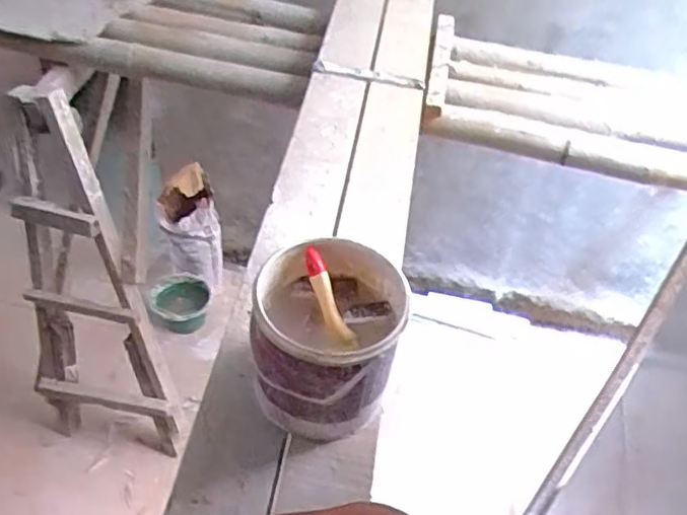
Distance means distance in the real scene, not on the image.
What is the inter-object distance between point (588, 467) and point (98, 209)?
1.459 meters

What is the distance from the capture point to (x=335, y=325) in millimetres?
843

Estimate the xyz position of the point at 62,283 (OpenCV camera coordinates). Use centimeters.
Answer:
(-109.0, 10.0, 257.3)

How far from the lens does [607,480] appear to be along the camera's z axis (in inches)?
41.95

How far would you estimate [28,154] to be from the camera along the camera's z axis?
190.5cm

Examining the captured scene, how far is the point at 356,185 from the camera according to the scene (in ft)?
4.100

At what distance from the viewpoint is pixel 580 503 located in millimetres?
1116

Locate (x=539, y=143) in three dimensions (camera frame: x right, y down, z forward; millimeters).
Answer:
(457, -266, 1548)

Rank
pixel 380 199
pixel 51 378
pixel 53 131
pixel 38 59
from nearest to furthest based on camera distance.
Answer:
pixel 380 199
pixel 53 131
pixel 38 59
pixel 51 378

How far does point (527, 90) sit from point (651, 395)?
955mm

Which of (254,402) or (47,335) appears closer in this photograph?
(254,402)

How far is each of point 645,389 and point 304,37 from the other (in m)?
1.528

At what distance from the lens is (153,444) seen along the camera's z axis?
2625 mm

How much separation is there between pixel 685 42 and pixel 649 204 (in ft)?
2.140

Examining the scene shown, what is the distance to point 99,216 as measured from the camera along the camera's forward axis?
1.908m

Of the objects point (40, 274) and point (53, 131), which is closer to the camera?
point (53, 131)

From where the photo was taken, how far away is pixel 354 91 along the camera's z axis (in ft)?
5.024

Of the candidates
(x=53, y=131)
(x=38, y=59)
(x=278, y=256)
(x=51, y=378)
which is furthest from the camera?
(x=51, y=378)

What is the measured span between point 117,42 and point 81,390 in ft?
4.140

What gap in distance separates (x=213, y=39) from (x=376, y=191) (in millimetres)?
1173

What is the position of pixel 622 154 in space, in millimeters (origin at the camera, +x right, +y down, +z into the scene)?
(620, -229, 1476)

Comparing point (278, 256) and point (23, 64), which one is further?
point (23, 64)

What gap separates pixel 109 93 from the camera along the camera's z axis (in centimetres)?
229.9
